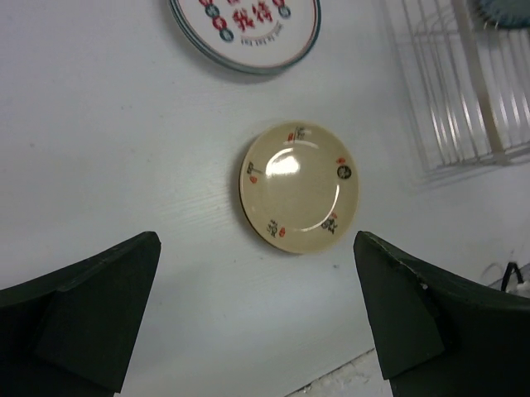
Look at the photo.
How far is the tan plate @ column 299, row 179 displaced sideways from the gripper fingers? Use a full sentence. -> Laterally, the tan plate @ column 299, row 179 lies away from the gripper tips by 4.3 centimeters to the right.
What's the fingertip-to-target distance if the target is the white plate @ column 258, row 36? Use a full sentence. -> The gap from the gripper tips to the white plate @ column 258, row 36 is around 29.0 centimeters.
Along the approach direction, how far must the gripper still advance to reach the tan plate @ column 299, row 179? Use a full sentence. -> In the gripper's forward direction, the gap from the tips to the tan plate @ column 299, row 179 measures 17.3 centimeters.
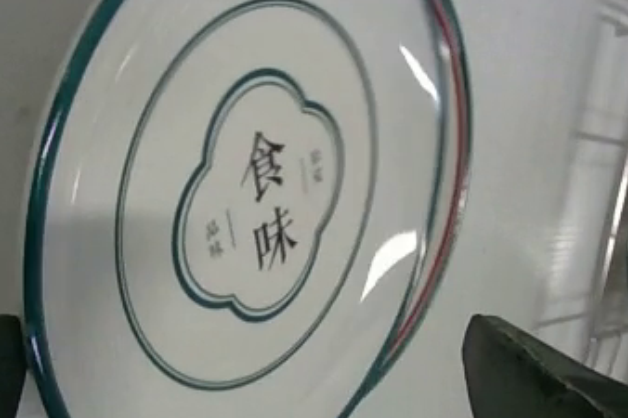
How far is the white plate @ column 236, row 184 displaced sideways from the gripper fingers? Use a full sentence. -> Laterally, the white plate @ column 236, row 184 lies away from the gripper tips by 0.3 centimeters to the left.
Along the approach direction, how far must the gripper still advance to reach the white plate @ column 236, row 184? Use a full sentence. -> In the gripper's forward direction, the gap from the tips to the white plate @ column 236, row 184 measures 6.6 centimeters.
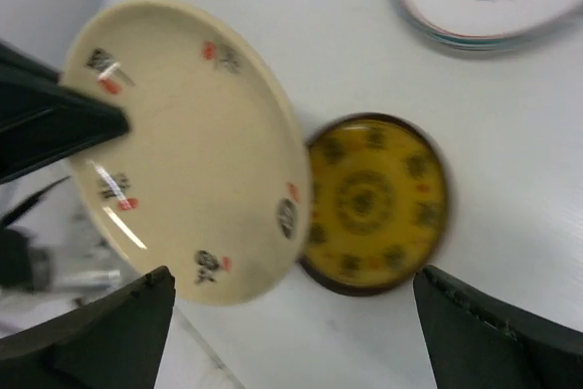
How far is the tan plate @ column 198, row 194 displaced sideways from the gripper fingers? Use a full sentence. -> Laterally, the tan plate @ column 198, row 194 lies away from the gripper tips by 5.0 centimeters to the left.
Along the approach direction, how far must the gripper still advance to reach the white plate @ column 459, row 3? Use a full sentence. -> In the gripper's forward direction, the gap from the tips to the white plate @ column 459, row 3 measures 21.7 centimeters.
